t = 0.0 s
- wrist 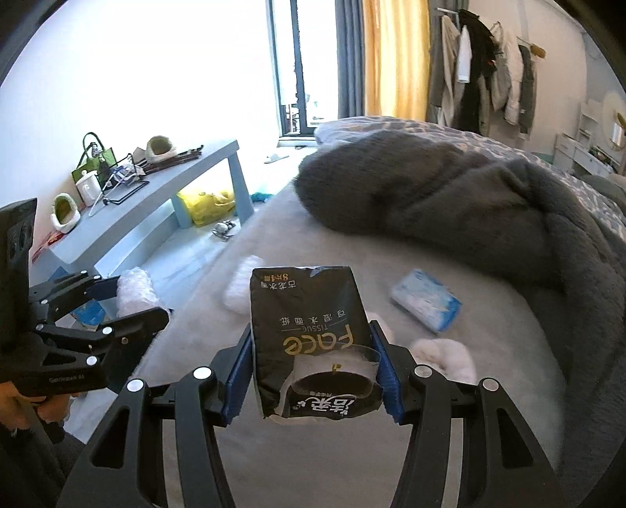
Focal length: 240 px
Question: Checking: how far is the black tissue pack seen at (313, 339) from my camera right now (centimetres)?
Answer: 10.1

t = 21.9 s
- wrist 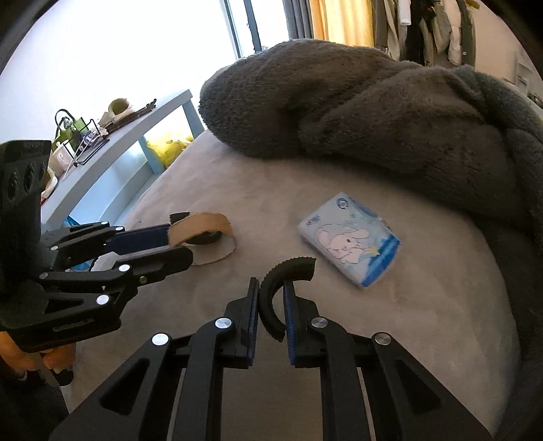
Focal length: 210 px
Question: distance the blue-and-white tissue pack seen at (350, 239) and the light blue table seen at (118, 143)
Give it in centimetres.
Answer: 64.5

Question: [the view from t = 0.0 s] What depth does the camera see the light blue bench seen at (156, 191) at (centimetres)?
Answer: 51.0

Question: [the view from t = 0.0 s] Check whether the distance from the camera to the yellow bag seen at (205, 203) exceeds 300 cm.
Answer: No.

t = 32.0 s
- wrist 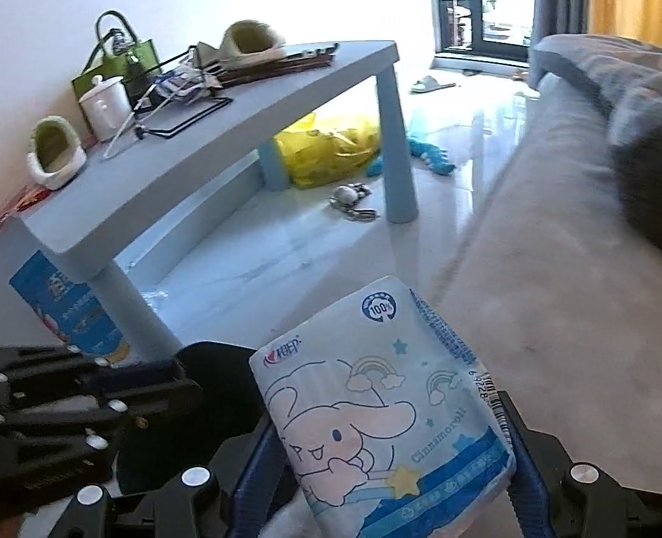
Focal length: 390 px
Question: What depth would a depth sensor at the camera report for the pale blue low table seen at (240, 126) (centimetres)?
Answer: 47.6

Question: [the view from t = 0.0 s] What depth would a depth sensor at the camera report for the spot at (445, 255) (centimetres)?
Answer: 29.9

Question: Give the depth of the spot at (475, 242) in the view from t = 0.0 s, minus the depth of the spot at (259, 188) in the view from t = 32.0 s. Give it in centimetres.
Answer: -101.3

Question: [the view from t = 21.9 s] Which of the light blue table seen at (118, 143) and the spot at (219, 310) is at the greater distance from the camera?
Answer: light blue table seen at (118, 143)

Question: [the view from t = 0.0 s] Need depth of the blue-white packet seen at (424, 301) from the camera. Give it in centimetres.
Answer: 22.8

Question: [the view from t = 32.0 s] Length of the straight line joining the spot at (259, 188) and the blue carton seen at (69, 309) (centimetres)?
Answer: 73.0

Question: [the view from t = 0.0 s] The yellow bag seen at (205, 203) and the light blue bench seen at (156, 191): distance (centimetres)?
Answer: 66.4

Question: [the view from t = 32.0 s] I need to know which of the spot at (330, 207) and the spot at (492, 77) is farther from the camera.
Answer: spot at (492, 77)

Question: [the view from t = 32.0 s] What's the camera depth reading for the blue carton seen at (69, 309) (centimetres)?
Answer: 69.2

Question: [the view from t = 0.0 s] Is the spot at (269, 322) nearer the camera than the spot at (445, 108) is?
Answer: Yes.

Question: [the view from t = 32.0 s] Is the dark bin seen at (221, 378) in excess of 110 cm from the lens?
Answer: No.

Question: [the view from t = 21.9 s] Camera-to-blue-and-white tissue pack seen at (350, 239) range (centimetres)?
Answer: 14.6

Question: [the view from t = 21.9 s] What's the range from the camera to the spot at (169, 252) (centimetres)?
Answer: 12.1

